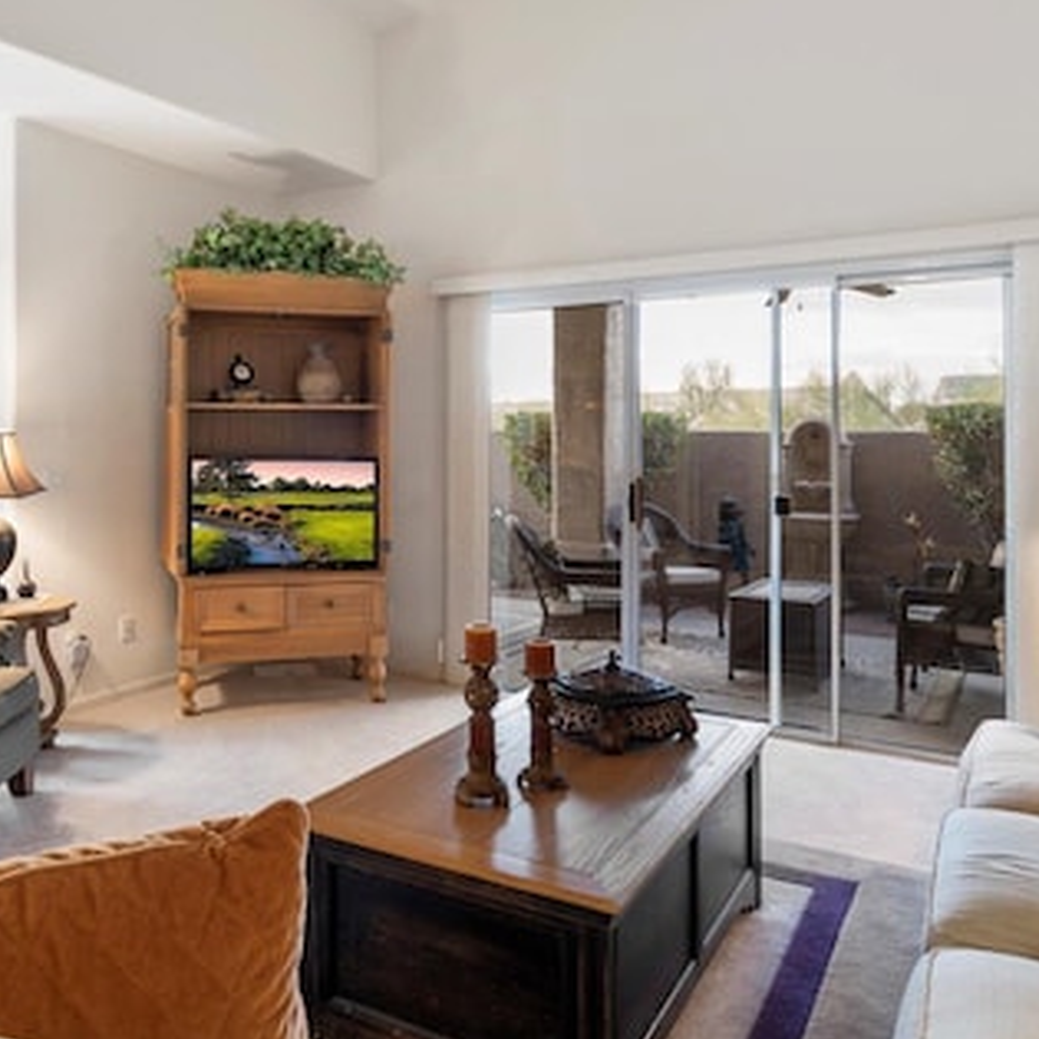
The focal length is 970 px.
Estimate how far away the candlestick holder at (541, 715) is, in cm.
215.2
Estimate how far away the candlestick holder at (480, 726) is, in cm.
207.8
